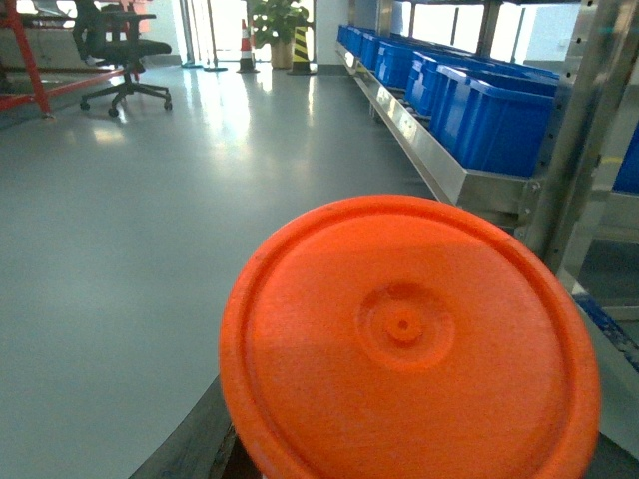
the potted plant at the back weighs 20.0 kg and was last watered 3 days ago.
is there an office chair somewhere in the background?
yes, there's a dark office chair at the upper left.
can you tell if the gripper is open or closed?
can't tell, the orange object blocks the view
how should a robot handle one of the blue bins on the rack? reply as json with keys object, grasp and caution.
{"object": "blue bin", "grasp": "hold it firmly by the rim or opposite sides", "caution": "keep it level in case there's something inside, and avoid bumping the metal rack"}
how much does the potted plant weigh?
20.0 kg
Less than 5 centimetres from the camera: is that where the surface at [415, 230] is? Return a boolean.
False
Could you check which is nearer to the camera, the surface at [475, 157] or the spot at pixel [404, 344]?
spot at pixel [404, 344]
